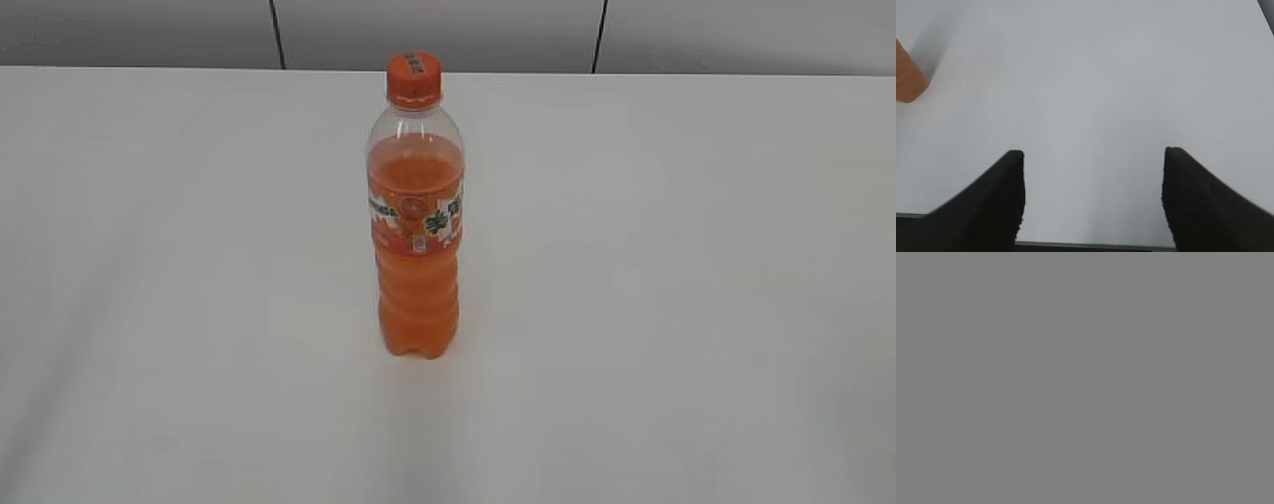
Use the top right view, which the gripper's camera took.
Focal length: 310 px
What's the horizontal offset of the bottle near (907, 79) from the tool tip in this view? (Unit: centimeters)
It comes to 25.4 cm left.
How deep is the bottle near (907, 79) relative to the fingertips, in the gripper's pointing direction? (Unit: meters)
About 0.315 m, forward only.
